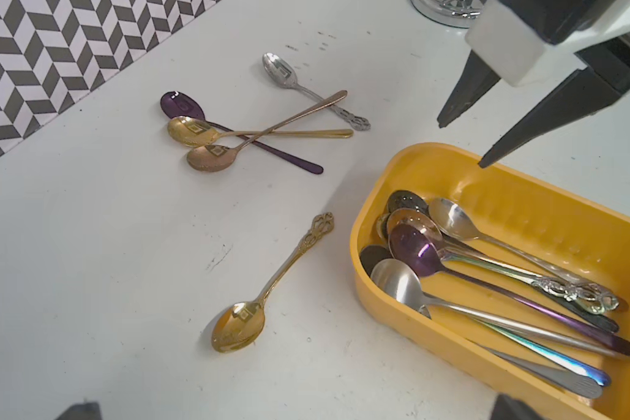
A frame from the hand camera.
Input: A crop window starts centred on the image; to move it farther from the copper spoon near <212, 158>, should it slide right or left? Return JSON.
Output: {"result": "right"}
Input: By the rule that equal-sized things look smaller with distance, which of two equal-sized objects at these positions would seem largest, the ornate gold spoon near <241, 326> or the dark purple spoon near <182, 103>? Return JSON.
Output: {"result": "the ornate gold spoon"}
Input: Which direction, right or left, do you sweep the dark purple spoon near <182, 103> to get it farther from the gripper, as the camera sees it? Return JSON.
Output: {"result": "left"}
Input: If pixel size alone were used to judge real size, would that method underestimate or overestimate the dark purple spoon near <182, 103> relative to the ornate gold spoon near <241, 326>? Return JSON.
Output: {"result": "underestimate"}
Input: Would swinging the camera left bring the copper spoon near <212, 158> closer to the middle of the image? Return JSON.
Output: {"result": "yes"}
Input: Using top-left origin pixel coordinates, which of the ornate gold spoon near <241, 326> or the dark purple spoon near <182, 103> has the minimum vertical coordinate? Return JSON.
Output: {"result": "the dark purple spoon"}
